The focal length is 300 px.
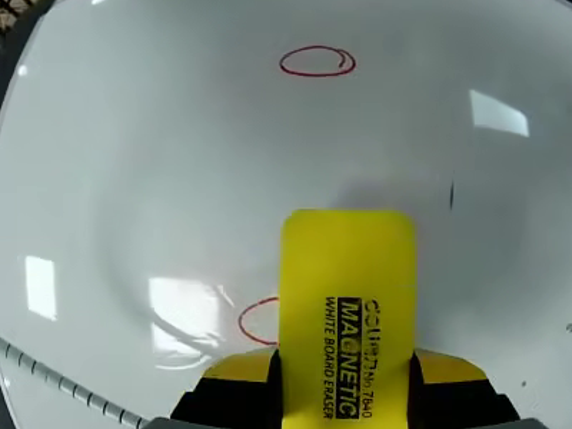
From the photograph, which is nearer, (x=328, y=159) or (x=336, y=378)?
(x=336, y=378)

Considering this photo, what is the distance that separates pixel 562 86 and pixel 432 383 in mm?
251

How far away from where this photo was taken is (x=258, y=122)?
0.172m

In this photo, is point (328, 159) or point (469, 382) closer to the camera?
point (469, 382)

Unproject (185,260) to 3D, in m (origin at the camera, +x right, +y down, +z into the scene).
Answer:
(-0.060, 0.026, 0.170)

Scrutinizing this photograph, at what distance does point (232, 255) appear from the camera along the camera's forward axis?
0.547 ft

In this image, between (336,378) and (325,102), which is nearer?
(336,378)

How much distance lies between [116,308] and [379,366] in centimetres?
17.1

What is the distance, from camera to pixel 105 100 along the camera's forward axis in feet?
0.626

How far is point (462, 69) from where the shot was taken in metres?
0.161

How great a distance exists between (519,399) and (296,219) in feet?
0.667

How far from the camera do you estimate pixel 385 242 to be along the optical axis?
9.5cm

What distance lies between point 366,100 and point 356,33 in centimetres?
5.4

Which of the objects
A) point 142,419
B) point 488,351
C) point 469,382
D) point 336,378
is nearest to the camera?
point 469,382

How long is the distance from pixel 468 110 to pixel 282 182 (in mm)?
126

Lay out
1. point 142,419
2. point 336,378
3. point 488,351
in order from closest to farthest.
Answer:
point 336,378 < point 488,351 < point 142,419

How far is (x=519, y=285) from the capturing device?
14.3 cm

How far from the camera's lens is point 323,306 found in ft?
0.302

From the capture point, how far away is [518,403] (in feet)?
0.435

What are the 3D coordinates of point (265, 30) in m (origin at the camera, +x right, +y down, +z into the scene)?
(-0.020, -0.125, 0.179)

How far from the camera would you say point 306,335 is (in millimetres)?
91

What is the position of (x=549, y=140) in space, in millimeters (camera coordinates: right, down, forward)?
(183, -56, 148)

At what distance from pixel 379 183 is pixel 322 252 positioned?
8.0 centimetres
